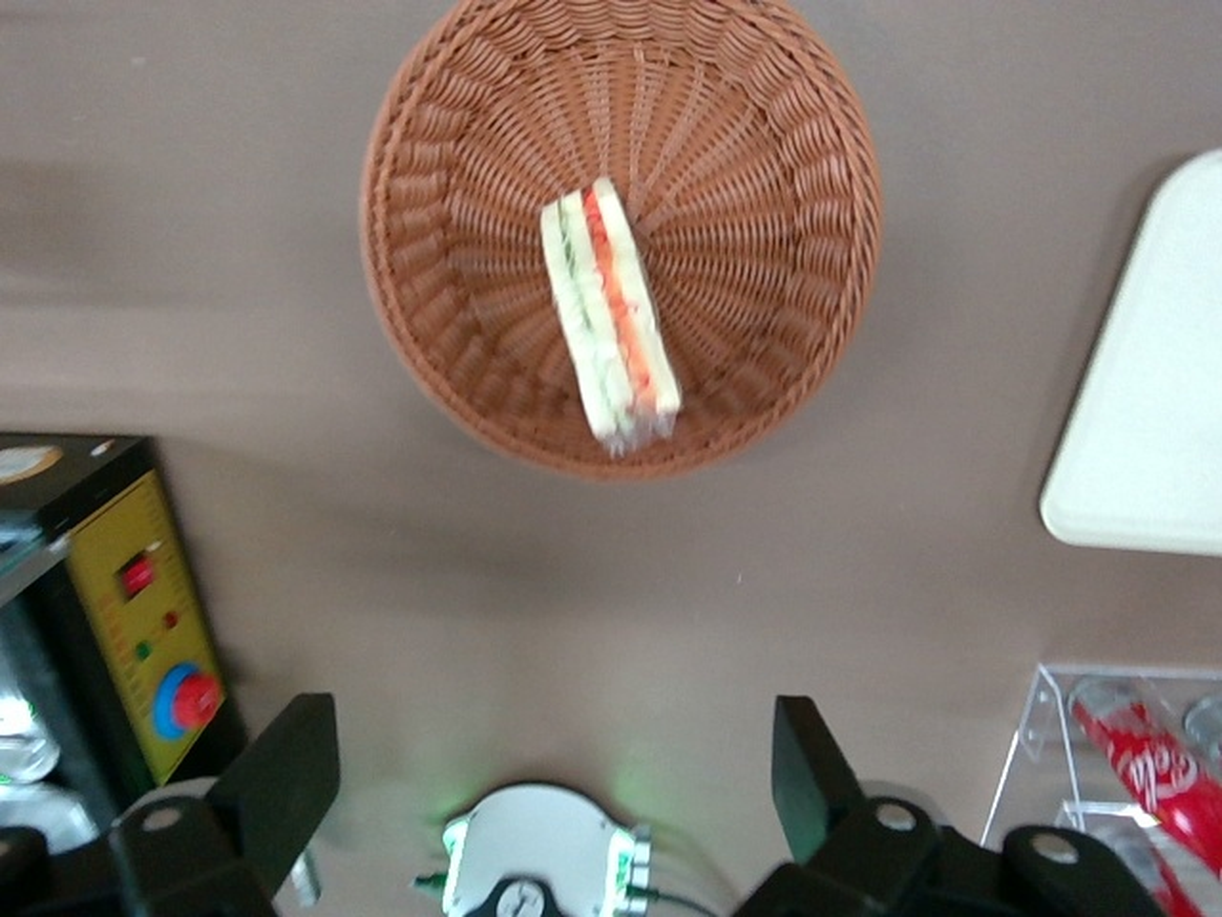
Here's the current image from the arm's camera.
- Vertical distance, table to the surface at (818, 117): 0.037 m.
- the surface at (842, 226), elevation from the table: 0.037 m.
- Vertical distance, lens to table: 0.484 m.
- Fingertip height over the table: 0.363 m.
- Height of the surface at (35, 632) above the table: 0.136 m.
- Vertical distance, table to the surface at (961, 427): 0.000 m.
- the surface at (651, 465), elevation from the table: 0.054 m.
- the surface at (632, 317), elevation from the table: 0.090 m.
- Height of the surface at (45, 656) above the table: 0.135 m.
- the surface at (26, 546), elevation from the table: 0.130 m.
